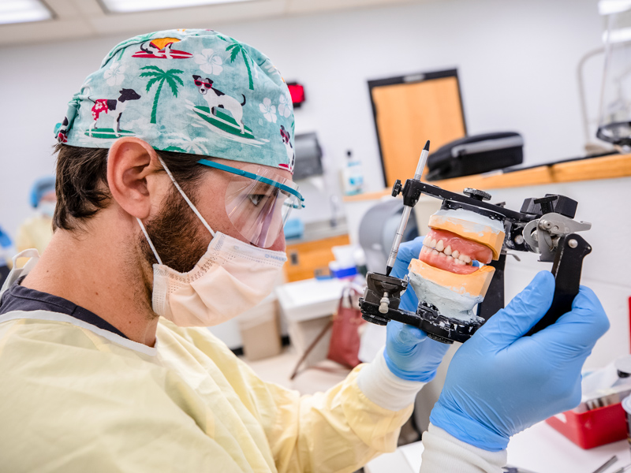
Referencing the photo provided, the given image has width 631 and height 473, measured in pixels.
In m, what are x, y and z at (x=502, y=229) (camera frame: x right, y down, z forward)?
(0.35, -0.01, 0.77)

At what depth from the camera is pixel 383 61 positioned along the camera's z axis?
4805 mm

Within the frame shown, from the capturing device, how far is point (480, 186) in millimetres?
1443

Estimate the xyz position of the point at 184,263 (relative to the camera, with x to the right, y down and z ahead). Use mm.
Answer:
(-301, 63, 950)

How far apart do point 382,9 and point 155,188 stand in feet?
15.5

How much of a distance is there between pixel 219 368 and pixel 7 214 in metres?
4.13

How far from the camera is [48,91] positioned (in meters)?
4.17

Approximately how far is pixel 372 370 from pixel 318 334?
5.83 feet

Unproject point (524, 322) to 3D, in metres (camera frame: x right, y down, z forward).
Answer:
(0.38, 0.16, 0.75)

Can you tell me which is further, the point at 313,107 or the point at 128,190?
the point at 313,107

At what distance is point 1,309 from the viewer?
833 mm

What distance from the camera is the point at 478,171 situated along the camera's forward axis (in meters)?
2.02

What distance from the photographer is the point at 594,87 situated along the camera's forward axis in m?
5.27

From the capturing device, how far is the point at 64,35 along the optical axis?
4.07 metres

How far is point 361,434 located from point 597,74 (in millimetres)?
5951

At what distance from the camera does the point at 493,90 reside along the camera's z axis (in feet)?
16.5

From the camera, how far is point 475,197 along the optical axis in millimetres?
787

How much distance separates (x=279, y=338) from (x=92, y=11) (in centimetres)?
355

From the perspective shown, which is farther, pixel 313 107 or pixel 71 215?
pixel 313 107

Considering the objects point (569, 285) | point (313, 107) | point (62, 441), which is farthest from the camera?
point (313, 107)

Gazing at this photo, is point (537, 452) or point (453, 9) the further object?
point (453, 9)

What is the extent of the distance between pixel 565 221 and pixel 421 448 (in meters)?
0.69

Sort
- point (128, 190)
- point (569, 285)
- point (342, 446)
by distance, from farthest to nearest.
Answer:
1. point (342, 446)
2. point (128, 190)
3. point (569, 285)
